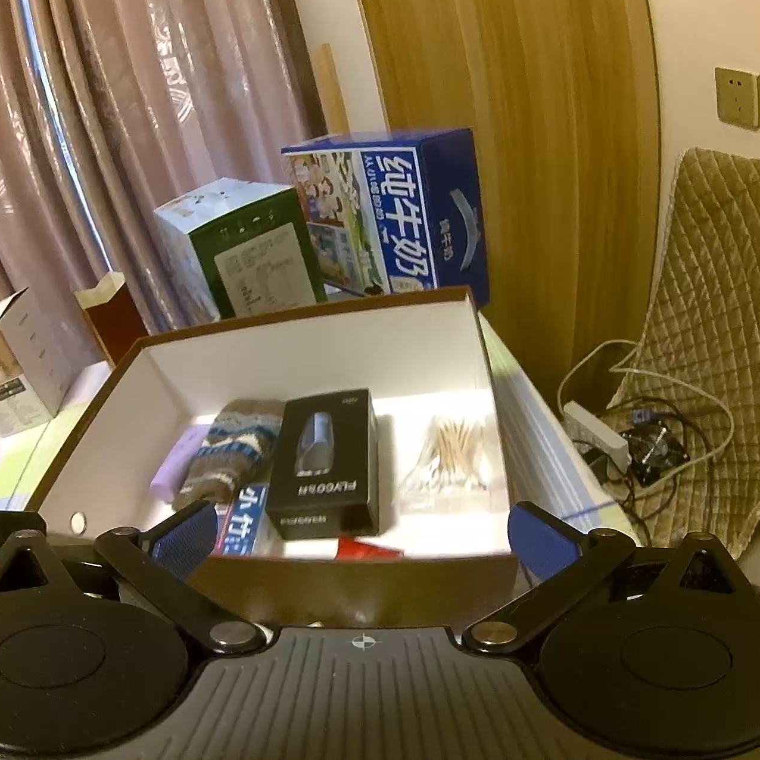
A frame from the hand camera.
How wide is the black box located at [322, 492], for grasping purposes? 0.083 meters.
